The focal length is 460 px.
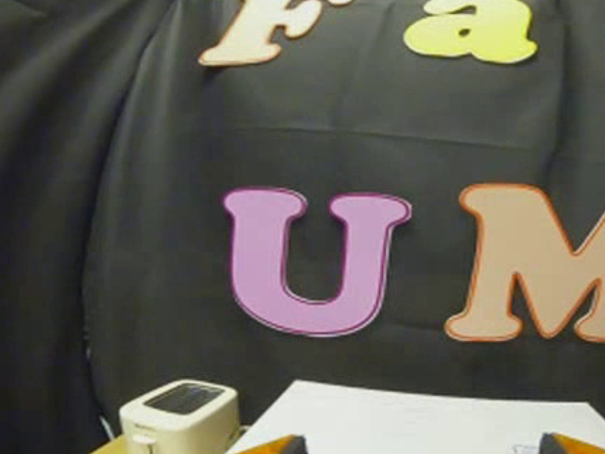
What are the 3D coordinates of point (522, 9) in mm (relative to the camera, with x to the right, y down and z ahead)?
(359, -465, 661)

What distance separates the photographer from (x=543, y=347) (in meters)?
0.576

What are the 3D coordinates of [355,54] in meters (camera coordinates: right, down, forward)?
(0.073, -0.337, 0.724)

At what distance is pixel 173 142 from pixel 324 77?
30.3cm

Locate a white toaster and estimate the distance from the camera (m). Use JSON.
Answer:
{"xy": [177, 427], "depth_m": 0.525}

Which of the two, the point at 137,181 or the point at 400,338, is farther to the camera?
the point at 137,181

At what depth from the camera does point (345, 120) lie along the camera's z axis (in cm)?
70.4

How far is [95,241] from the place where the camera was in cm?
80.3

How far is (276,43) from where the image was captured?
766mm

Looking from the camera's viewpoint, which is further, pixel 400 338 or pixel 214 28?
pixel 214 28

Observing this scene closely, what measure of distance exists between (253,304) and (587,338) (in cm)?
52.6

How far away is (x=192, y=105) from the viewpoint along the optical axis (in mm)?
811

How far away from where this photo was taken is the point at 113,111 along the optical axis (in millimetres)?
824

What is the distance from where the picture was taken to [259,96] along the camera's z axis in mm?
757

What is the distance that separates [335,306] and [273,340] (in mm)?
120

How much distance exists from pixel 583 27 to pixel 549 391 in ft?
2.349

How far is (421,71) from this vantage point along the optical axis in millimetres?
687
